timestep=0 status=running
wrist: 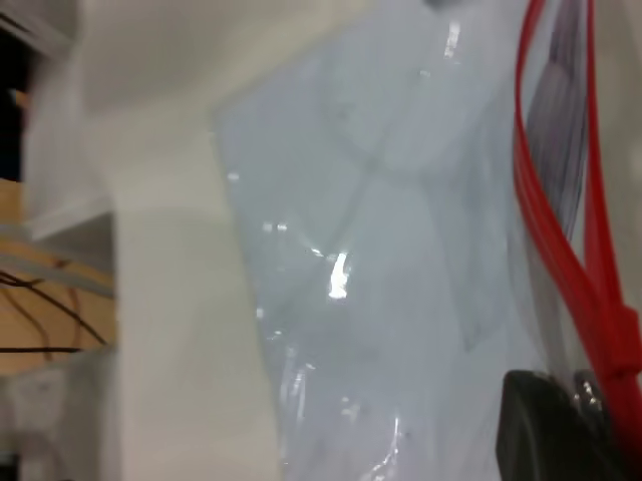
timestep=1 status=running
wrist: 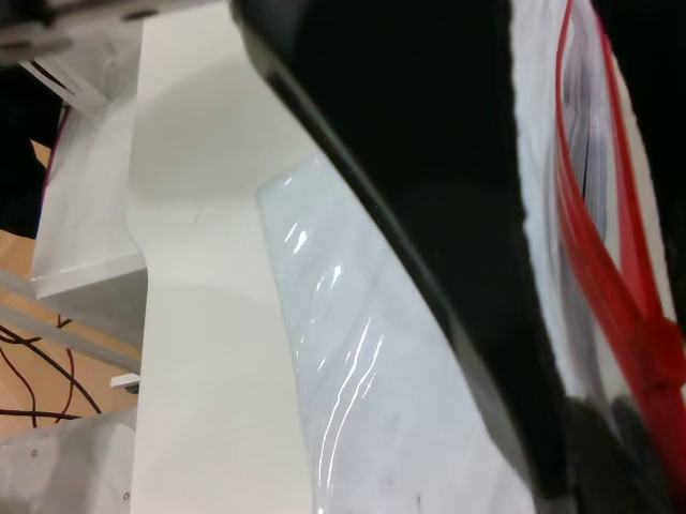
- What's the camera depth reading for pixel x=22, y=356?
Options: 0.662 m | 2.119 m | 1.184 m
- 1.184 m
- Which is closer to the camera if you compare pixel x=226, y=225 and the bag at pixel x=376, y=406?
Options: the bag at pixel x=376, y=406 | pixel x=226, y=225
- the bag at pixel x=376, y=406
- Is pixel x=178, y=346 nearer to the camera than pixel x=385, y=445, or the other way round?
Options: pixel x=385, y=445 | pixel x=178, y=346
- pixel x=385, y=445
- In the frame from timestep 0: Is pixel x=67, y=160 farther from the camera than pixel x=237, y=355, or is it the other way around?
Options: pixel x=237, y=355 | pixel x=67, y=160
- pixel x=67, y=160
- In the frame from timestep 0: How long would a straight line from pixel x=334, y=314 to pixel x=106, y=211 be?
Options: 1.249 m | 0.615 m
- 0.615 m
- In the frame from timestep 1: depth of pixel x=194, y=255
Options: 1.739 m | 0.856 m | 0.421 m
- 0.421 m
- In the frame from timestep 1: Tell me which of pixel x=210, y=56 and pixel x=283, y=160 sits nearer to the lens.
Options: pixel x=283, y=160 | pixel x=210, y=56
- pixel x=283, y=160
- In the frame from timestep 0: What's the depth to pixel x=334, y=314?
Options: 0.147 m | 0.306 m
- 0.306 m
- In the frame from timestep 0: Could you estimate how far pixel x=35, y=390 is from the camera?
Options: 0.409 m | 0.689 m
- 0.689 m
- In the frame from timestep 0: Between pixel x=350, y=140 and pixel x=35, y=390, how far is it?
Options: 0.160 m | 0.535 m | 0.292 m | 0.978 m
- 0.535 m
